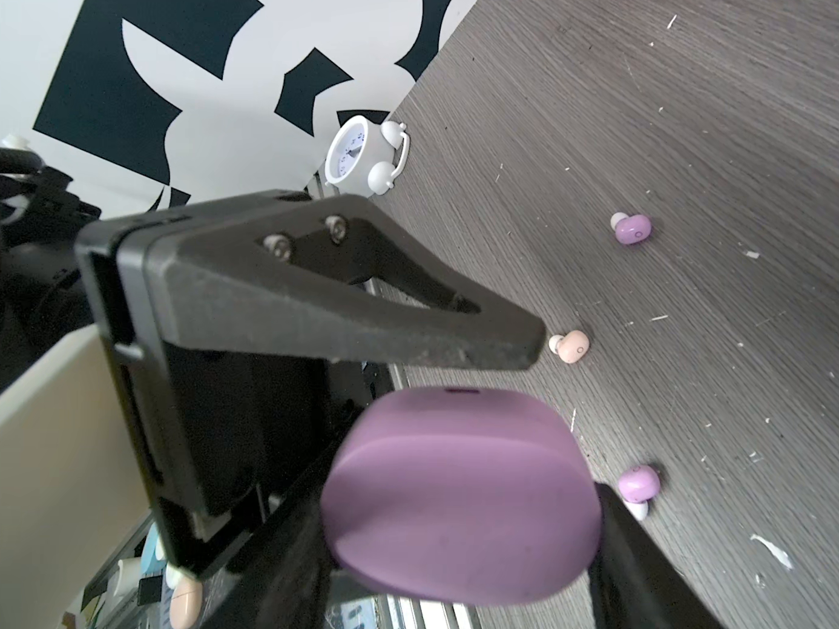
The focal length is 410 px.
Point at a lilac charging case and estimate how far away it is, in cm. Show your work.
Location: (465, 496)
Edges: (323, 490), (599, 501)
Span in pixels = √((599 − 323)² + (501 − 490)²) = 276 px
True span ≈ 5.5 cm
Distance = focal length × true span ÷ span in pixels = 410 × 5.5 ÷ 276 = 8.2 cm
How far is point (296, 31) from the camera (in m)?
0.497
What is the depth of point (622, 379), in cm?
25.1
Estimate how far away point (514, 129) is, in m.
0.376
